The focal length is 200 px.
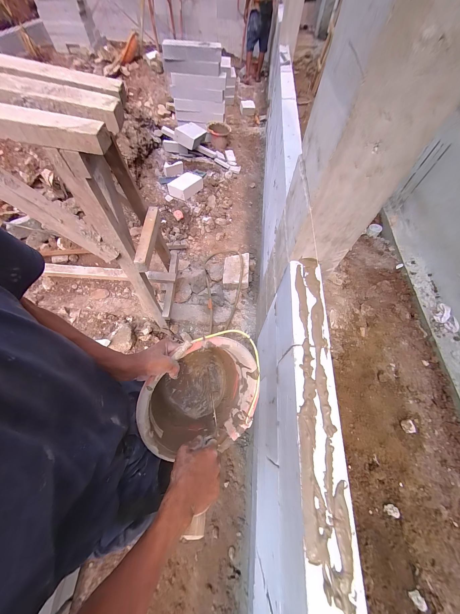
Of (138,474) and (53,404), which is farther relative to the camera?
(138,474)

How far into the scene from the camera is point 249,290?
1.574 m

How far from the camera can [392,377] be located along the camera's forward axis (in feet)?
4.134

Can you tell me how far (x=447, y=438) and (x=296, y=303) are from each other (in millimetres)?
1329

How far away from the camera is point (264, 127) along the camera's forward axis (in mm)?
2168

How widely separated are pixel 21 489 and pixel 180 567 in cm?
119.0

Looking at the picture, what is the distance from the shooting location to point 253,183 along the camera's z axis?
2.006 m

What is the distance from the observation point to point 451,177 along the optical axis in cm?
147.3

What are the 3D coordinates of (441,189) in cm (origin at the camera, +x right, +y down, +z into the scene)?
(159.6, -88.5, 153.5)

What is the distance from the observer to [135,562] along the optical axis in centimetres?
25.0

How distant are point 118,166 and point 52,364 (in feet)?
2.860

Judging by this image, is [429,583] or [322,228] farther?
[429,583]

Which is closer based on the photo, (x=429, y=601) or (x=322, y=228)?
(x=322, y=228)

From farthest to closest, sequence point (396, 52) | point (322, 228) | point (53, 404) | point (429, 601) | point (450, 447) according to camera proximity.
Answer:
point (450, 447)
point (429, 601)
point (322, 228)
point (396, 52)
point (53, 404)

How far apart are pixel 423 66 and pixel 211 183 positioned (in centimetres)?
188.8

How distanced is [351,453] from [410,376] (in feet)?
2.013

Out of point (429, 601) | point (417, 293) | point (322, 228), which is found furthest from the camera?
point (417, 293)

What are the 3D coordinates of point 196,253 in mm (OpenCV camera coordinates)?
(-276, -440, 1664)

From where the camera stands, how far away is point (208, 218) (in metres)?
1.810

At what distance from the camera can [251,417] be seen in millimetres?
509

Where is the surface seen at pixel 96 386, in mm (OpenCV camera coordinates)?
(-213, 126, 326)

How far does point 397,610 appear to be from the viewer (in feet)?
2.726

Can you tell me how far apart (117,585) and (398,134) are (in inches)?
30.89
